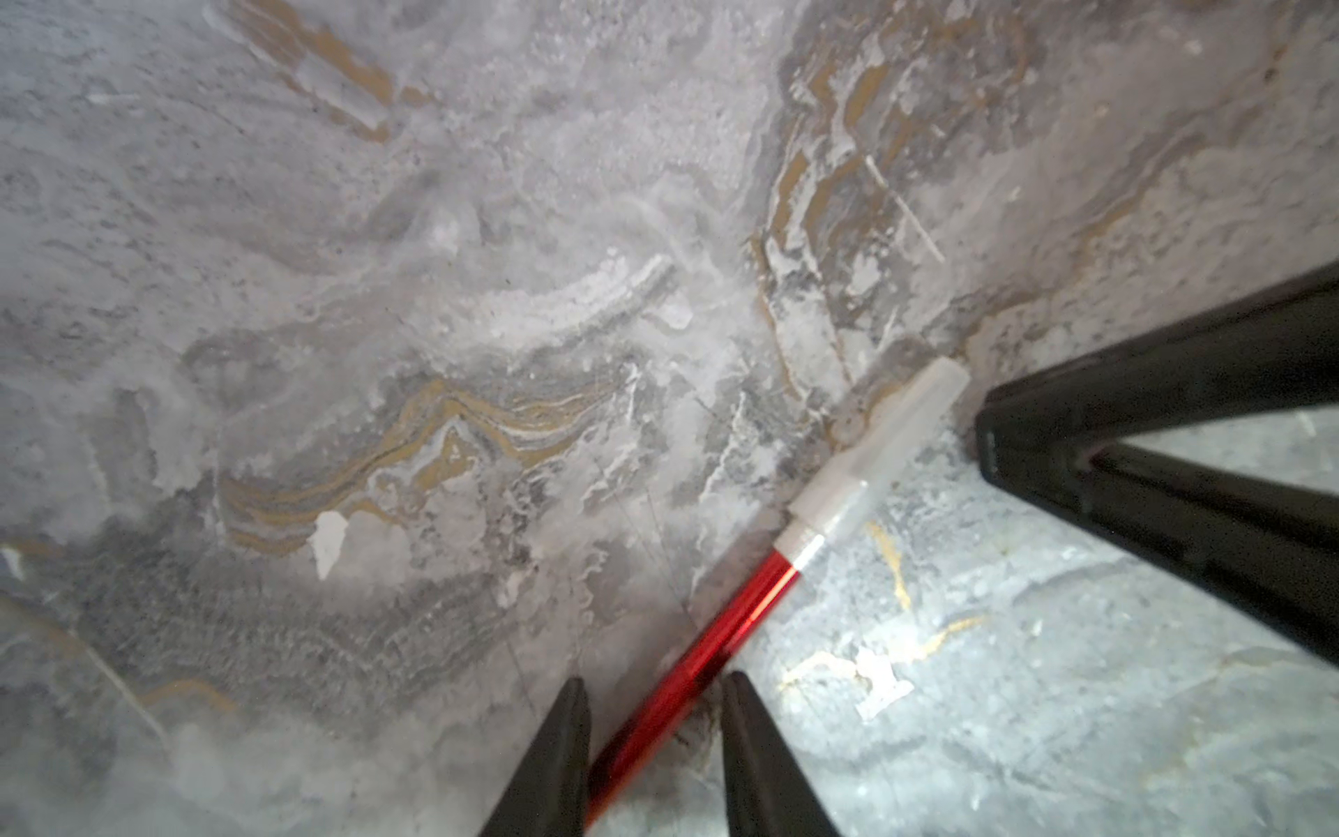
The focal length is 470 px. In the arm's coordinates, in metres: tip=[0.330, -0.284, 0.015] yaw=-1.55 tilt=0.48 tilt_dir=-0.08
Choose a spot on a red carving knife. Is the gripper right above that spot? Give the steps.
Red carving knife: pixel (726, 624)
Spot straight below the gripper: (658, 693)
Gap right in the picture ≈ 0.014 m
Gap up in the picture ≈ 0.013 m
Picture right, in the arm's axes = (cos(yaw), sin(yaw)) = (cos(-1.55), sin(-1.55)) = (0.021, -1.000)
Picture up, in the arm's axes = (-sin(yaw), cos(yaw)) = (1.000, 0.021)
Move = gap right × picture right + gap up × picture up = 0.014 × (0.021, -1.000) + 0.013 × (1.000, 0.021) = (0.013, -0.014) m
Goal = tip + move = (0.330, -0.284) + (0.013, -0.014) = (0.343, -0.298) m
Length of the move = √(0.013² + (-0.014)²) = 0.019 m
Lined up (within 0.02 m)? 0.019 < 0.02, so yes
